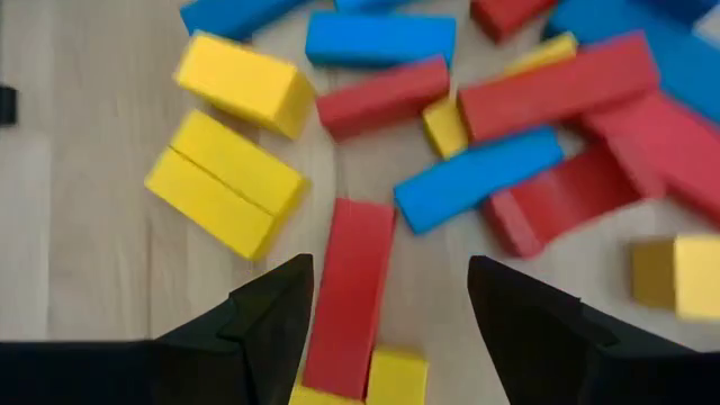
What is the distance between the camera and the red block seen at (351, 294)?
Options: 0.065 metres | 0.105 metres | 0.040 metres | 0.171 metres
0.171 metres
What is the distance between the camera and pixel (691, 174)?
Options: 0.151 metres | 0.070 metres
0.151 metres
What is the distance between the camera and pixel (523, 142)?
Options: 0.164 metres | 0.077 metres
0.164 metres
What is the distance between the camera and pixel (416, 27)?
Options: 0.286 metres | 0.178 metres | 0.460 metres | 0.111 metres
0.178 metres
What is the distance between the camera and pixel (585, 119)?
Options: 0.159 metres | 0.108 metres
0.159 metres
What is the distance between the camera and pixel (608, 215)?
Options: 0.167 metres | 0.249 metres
0.167 metres
